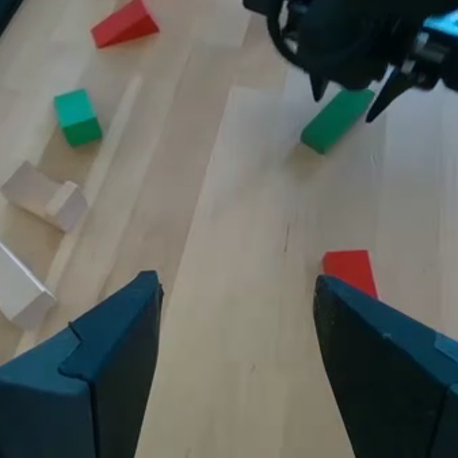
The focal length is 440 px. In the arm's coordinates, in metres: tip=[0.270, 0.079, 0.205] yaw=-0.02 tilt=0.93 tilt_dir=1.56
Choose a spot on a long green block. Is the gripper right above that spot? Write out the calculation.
Long green block: pixel (347, 106)
Where the gripper would land: (222, 423)
Gap right in the picture: about 0.115 m
Gap up in the picture: about 0.247 m
Picture right, in the arm's axes = (cos(yaw), sin(yaw)) = (cos(-0.02), sin(-0.02)) = (1.000, -0.020)
Picture up, in the arm's axes = (-sin(yaw), cos(yaw)) = (0.020, 1.000)
Move = gap right * picture right + gap up * picture up = 0.115 * (1.000, -0.020) + 0.247 * (0.020, 1.000) = (0.120, 0.245) m
Goal = tip + move = (0.270, 0.079) + (0.120, 0.245) = (0.390, 0.324) m
Distance to move = sqrt(0.120^2 + 0.245^2) = 0.273 m
Lined up (within 0.02 m)? 0.273 >= 0.02, so no
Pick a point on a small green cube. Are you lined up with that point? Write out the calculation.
Small green cube: pixel (76, 114)
Where the gripper would land: (222, 423)
Gap right in the picture: about -0.119 m
Gap up in the picture: about 0.238 m
Picture right, in the arm's axes = (cos(yaw), sin(yaw)) = (cos(-0.02), sin(-0.02)) = (1.000, -0.020)
Picture up, in the arm's axes = (-sin(yaw), cos(yaw)) = (0.020, 1.000)
Move = gap right * picture right + gap up * picture up = -0.119 * (1.000, -0.020) + 0.238 * (0.020, 1.000) = (-0.114, 0.240) m
Goal = tip + move = (0.270, 0.079) + (-0.114, 0.240) = (0.156, 0.319) m
Distance to move = sqrt((-0.114)^2 + 0.240^2) = 0.266 m
Lined up (within 0.02 m)? 0.266 >= 0.02, so no
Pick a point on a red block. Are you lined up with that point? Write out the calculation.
Red block: pixel (130, 23)
Where the gripper would land: (222, 423)
Gap right in the picture: about -0.081 m
Gap up in the picture: about 0.355 m
Picture right, in the arm's axes = (cos(yaw), sin(yaw)) = (cos(-0.02), sin(-0.02)) = (1.000, -0.020)
Picture up, in the arm's axes = (-sin(yaw), cos(yaw)) = (0.020, 1.000)
Move = gap right * picture right + gap up * picture up = -0.081 * (1.000, -0.020) + 0.355 * (0.020, 1.000) = (-0.074, 0.357) m
Goal = tip + move = (0.270, 0.079) + (-0.074, 0.357) = (0.196, 0.436) m
Distance to move = sqrt((-0.074)^2 + 0.357^2) = 0.365 m
Lined up (within 0.02 m)? 0.365 >= 0.02, so no
